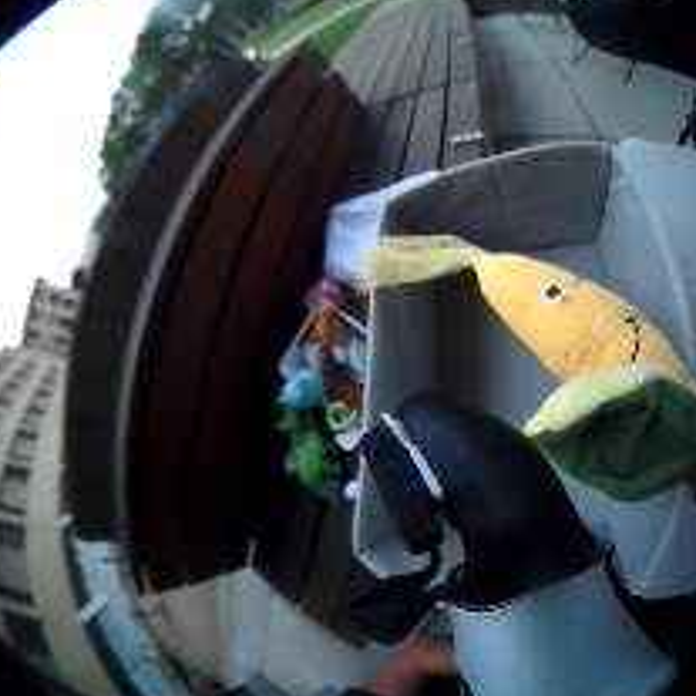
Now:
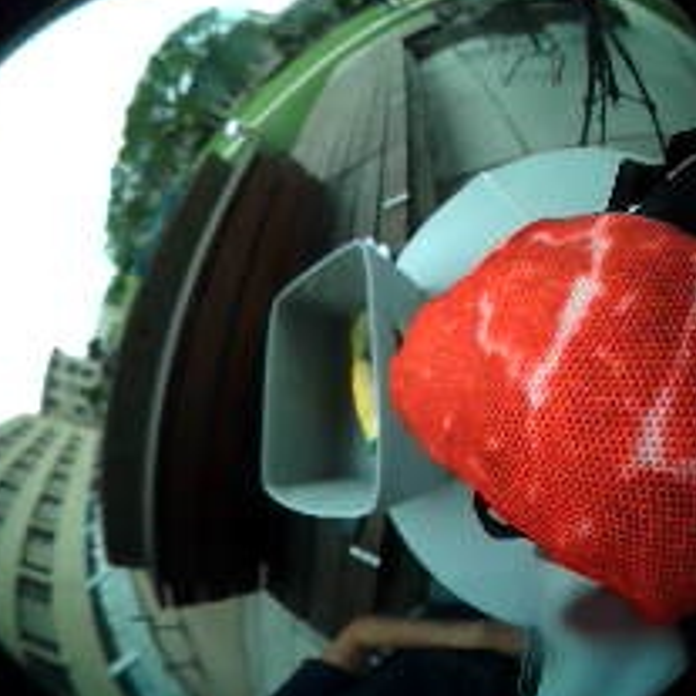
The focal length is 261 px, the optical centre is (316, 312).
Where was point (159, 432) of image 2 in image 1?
[143, 391]
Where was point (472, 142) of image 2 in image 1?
[536, 106]
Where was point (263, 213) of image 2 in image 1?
[297, 122]
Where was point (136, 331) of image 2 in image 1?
[117, 254]
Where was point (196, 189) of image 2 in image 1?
[215, 80]
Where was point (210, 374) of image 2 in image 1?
[212, 318]
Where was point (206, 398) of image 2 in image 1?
[206, 349]
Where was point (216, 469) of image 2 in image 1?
[213, 436]
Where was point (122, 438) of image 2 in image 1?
[95, 394]
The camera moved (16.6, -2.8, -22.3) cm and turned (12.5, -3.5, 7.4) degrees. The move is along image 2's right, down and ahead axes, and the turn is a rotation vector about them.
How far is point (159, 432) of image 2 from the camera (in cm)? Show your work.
Match in image 1: (143, 391)
Lens distortion: too large to triangulate
Depth by eye ≈ 78.7 cm
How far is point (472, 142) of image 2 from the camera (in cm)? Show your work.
Match in image 1: (536, 106)
Lens distortion: too large to triangulate
Depth by eye ≈ 127.6 cm
